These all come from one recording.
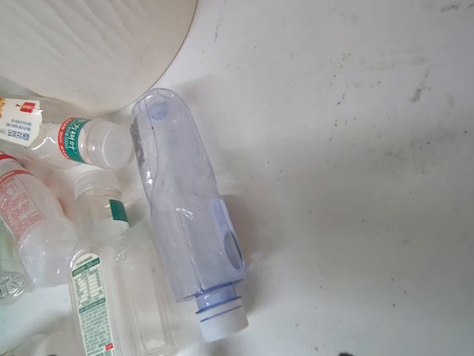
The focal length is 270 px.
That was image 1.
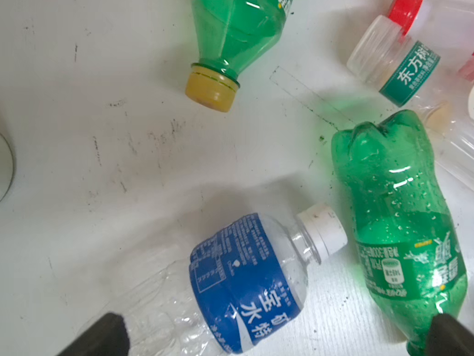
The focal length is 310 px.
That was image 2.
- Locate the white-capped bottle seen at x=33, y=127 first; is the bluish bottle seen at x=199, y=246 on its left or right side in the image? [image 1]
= right
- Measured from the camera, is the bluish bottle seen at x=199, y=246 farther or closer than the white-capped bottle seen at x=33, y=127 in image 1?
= closer
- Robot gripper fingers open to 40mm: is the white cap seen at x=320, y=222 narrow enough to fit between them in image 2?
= yes
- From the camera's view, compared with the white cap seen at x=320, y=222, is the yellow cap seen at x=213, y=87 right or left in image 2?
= left
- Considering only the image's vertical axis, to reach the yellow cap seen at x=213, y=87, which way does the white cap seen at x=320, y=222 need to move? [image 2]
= up
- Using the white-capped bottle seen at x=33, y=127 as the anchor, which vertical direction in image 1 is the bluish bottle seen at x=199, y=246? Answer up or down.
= down
